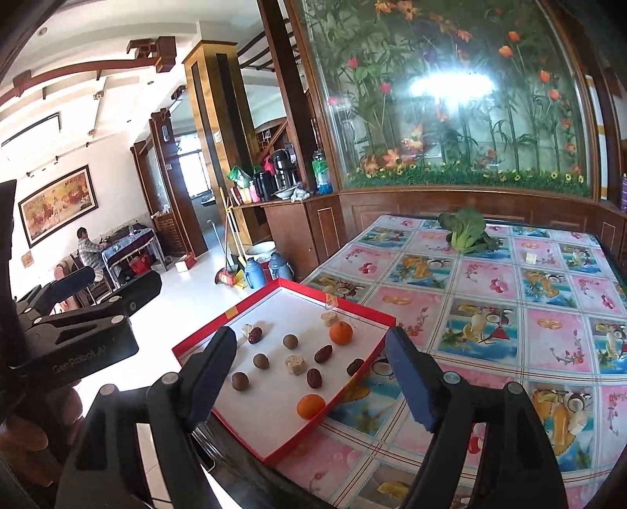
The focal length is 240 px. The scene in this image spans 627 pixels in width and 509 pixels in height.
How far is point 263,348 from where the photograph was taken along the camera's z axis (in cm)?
35.3

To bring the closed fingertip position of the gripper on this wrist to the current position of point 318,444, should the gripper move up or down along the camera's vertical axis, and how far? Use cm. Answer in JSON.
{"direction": "down", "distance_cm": 15.7}

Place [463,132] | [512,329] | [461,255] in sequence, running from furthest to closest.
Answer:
[463,132]
[461,255]
[512,329]

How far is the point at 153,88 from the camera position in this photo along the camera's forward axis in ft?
6.61

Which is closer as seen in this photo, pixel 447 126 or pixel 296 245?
pixel 447 126

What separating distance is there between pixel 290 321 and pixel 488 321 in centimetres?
32.8

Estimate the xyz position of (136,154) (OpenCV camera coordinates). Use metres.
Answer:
(-3.449, -2.178, 3.468)

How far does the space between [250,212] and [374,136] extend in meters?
1.34

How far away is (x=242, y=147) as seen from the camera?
2.04 metres

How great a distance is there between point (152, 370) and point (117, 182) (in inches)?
159.94

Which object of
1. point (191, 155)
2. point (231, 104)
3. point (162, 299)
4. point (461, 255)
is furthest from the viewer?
point (191, 155)

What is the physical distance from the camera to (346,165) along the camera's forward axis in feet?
5.04

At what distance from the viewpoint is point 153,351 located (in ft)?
5.13

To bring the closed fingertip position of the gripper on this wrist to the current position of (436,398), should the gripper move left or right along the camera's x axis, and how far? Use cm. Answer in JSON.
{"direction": "right", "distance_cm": 4.1}

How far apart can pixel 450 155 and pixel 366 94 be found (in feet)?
2.08

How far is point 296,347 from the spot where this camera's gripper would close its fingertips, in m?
0.23

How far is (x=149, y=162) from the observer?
11.815ft

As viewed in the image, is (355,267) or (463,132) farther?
(463,132)

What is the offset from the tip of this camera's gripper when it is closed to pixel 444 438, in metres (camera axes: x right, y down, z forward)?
(0.036, 0.011, -0.084)

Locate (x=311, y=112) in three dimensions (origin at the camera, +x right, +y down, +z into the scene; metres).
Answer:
(0.004, -1.155, 1.578)

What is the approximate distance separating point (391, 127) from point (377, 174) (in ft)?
1.05

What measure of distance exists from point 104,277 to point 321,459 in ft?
12.69

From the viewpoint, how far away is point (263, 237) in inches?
92.26

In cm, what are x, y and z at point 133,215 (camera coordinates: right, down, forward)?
(-351.5, -96.9, 378.3)

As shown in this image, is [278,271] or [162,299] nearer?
[278,271]

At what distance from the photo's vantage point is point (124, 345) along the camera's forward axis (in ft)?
0.27

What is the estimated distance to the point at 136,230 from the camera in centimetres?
331.9
